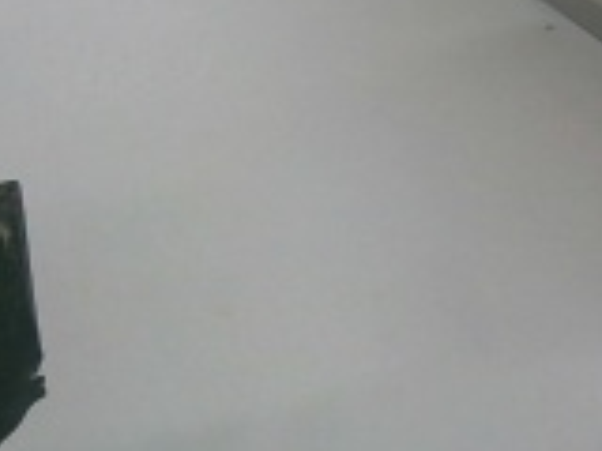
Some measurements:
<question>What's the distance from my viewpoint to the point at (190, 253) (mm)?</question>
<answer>Approx. 207 millimeters.</answer>
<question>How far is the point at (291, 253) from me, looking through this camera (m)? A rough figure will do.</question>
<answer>Approx. 0.20 meters.</answer>
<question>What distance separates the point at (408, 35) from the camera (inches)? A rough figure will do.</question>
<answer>Approx. 12 inches.</answer>
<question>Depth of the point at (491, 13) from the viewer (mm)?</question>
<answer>Approx. 309 millimeters.</answer>
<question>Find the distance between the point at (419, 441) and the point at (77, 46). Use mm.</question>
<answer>Approx. 214 millimeters.</answer>
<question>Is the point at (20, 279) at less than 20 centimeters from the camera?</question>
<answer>Yes.</answer>
